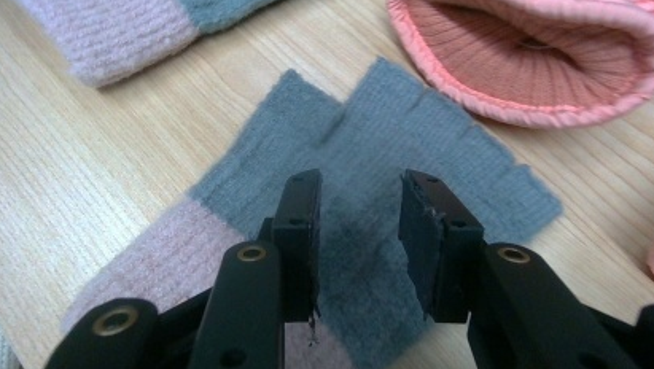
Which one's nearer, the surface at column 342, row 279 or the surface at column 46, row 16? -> the surface at column 342, row 279
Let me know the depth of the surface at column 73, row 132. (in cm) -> 14.0 centimetres
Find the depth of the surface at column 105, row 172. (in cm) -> 13.5 centimetres
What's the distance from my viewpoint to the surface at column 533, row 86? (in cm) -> 13.2 centimetres
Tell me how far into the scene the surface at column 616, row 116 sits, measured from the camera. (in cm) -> 11.9 centimetres
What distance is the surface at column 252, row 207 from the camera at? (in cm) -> 12.6 centimetres
